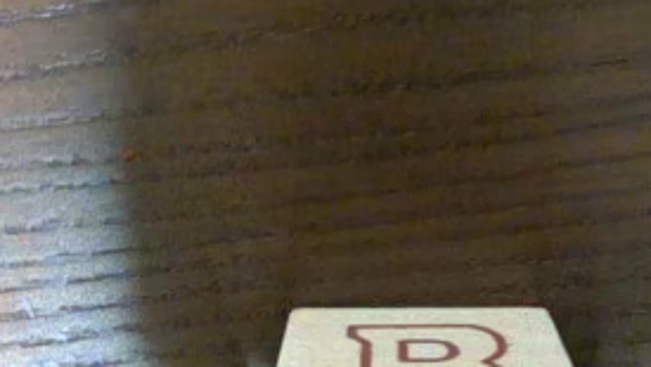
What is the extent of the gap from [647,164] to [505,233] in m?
0.02

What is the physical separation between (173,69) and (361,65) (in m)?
0.02

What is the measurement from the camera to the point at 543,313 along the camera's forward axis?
90mm

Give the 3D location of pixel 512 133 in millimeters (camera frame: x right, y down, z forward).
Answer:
(21, -6, 85)

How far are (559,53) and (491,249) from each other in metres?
0.02

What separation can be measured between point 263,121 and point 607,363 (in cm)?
5.1

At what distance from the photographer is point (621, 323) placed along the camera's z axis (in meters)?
0.09

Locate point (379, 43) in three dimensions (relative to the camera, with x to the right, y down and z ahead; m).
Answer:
(0.006, -0.015, 0.084)

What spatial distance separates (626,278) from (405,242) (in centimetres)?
2.7

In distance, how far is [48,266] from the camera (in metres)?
0.09

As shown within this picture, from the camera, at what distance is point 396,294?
0.09m

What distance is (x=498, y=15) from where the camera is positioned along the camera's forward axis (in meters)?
0.08

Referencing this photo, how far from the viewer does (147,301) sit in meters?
0.09

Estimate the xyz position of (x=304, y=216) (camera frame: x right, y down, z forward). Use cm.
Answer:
(-0.2, 0.4, 9.0)

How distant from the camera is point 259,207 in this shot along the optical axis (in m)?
0.09

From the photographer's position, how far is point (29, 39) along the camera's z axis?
0.283ft

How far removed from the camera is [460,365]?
0.08 meters

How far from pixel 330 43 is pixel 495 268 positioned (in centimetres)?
3.3
